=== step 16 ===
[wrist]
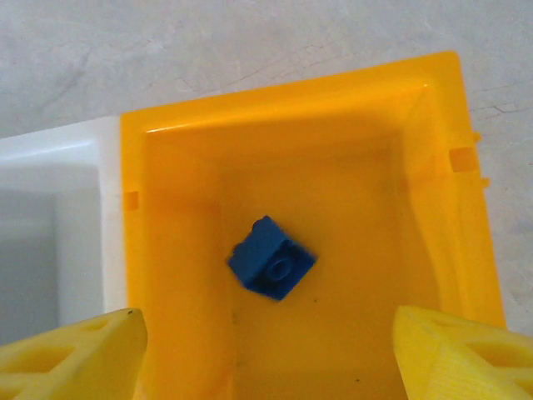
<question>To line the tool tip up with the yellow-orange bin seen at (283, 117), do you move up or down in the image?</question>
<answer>Up</answer>
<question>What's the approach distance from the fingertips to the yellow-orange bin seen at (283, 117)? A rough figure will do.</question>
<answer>2 inches</answer>
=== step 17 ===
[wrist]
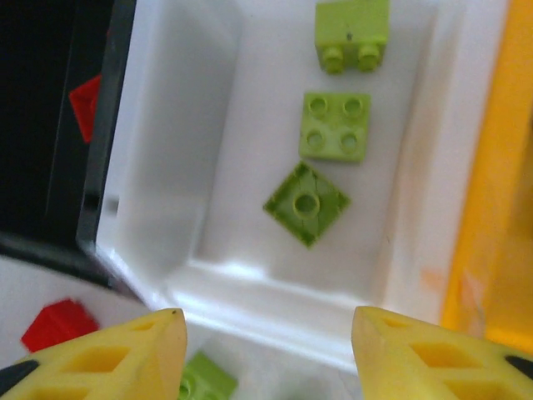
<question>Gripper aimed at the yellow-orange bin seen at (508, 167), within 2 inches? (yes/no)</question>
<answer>No</answer>
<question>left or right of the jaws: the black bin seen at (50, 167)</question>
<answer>Left</answer>
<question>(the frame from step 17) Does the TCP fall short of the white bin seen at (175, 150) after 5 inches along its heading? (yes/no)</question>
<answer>No</answer>
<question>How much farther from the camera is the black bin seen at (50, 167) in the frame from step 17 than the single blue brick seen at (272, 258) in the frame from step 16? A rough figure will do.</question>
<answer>3 inches</answer>
